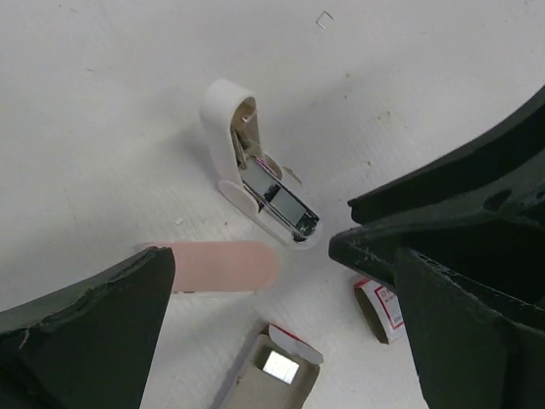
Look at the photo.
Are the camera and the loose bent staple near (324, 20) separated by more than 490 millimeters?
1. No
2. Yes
1. No
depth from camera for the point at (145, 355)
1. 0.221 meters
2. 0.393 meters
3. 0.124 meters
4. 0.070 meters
3. 0.124 meters
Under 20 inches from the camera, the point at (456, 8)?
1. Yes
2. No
1. Yes
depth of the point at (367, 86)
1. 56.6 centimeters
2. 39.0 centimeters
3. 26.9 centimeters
3. 26.9 centimeters
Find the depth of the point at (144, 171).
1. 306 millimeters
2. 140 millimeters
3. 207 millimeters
3. 207 millimeters
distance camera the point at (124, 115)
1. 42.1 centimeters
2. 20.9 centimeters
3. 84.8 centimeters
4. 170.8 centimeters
2. 20.9 centimeters
